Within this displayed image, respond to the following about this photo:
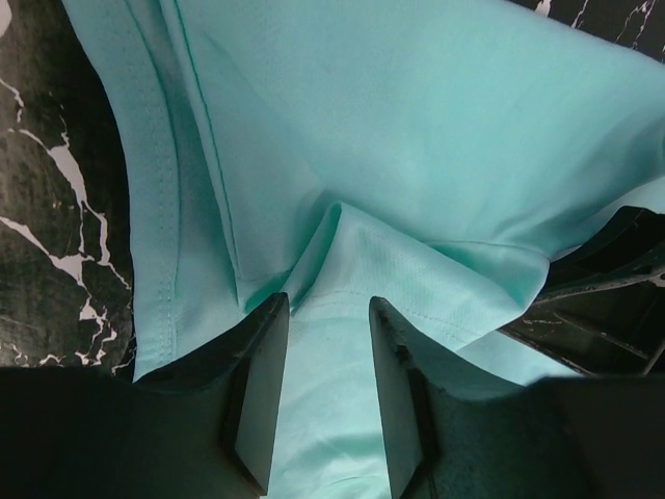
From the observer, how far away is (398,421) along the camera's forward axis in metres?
0.088

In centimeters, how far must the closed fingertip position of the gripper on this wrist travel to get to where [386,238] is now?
3.6

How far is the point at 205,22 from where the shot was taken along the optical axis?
0.104 metres

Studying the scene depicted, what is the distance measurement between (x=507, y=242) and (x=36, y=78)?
0.211m

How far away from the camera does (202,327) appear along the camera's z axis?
0.162 meters

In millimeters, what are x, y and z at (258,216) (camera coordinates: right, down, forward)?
(-27, -13, 142)

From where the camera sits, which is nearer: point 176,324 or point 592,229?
point 176,324

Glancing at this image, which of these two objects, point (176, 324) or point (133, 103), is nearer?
point (133, 103)

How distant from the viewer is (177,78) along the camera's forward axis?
0.110m

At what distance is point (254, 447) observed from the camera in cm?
8.9

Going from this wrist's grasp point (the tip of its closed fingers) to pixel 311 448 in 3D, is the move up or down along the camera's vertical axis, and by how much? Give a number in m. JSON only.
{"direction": "down", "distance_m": 0.104}

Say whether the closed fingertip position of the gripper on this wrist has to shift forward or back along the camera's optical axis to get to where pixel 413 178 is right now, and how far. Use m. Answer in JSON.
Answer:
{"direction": "forward", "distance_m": 0.019}

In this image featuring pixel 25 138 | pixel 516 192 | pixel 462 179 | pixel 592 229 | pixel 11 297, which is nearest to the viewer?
pixel 25 138

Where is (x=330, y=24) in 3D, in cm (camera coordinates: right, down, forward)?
(-0.1, -6.8, 11.9)

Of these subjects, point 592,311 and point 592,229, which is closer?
point 592,311

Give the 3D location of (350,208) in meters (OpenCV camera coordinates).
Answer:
(0.006, -0.017, 0.156)

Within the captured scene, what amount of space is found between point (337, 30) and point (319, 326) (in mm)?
122

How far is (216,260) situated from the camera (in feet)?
0.489

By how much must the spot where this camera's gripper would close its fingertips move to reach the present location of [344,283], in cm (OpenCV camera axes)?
(0.6, -0.7, 1.8)

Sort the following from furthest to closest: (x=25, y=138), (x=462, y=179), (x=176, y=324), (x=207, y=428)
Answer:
(x=462, y=179) > (x=176, y=324) > (x=25, y=138) > (x=207, y=428)

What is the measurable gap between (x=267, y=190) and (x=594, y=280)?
17.9cm

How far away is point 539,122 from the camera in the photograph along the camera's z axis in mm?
186

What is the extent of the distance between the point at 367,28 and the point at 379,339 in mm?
96

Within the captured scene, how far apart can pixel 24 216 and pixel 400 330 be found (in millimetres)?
108

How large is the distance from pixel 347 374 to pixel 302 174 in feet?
0.439

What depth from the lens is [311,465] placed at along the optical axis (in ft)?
0.859

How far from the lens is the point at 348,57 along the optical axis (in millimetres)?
128
